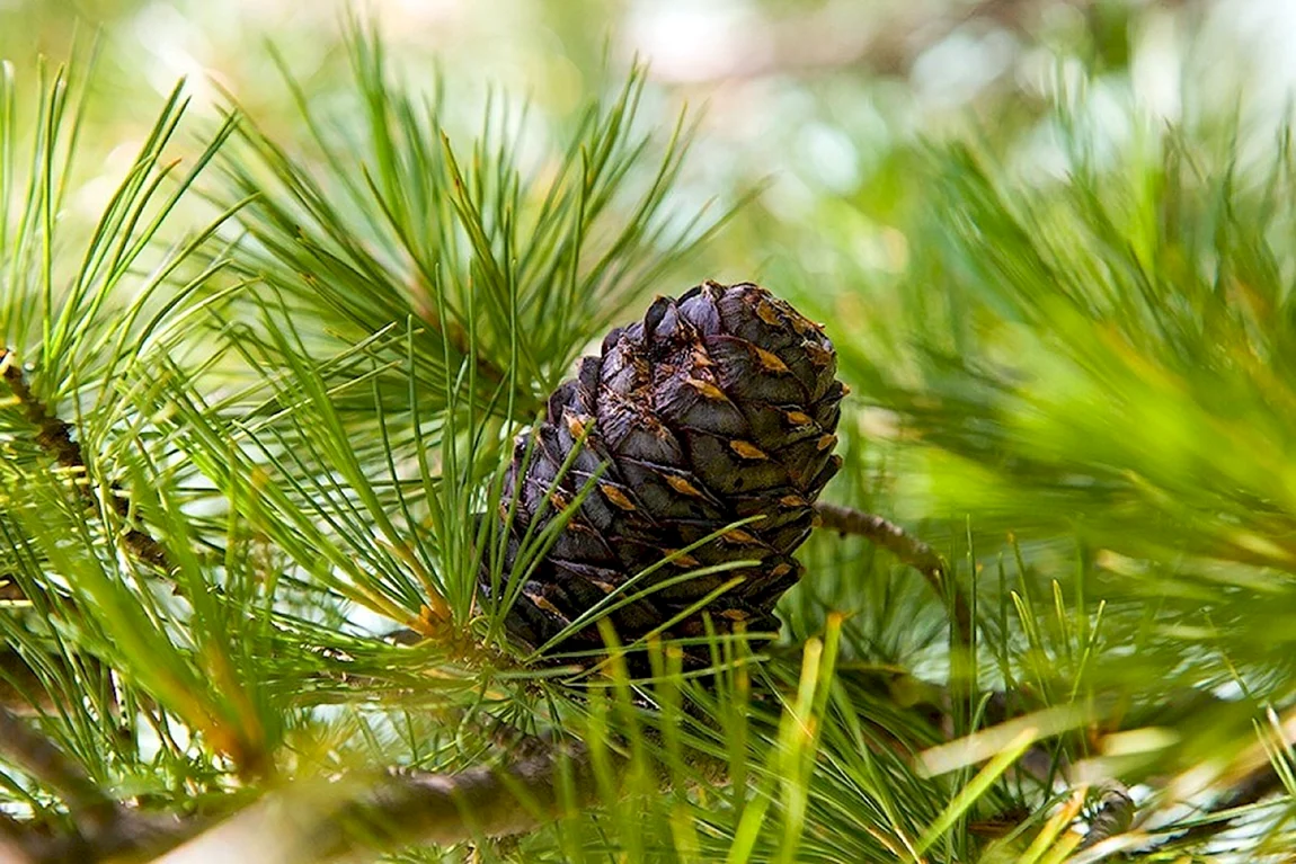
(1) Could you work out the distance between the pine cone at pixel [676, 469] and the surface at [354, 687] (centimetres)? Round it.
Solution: 6 cm
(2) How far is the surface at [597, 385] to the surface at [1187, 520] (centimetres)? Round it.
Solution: 10 cm
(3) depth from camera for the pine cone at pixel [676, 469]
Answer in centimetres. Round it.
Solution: 34 cm
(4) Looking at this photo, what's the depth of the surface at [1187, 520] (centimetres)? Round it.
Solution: 36 cm
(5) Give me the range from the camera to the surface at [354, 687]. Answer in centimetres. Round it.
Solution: 33 cm
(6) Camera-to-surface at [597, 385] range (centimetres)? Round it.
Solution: 35 cm
